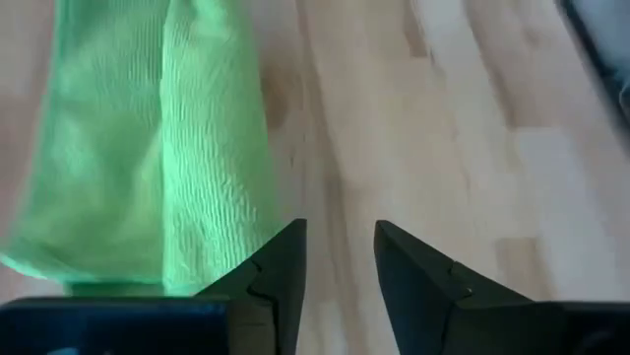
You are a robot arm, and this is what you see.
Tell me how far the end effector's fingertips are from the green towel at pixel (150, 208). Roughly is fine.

4 inches

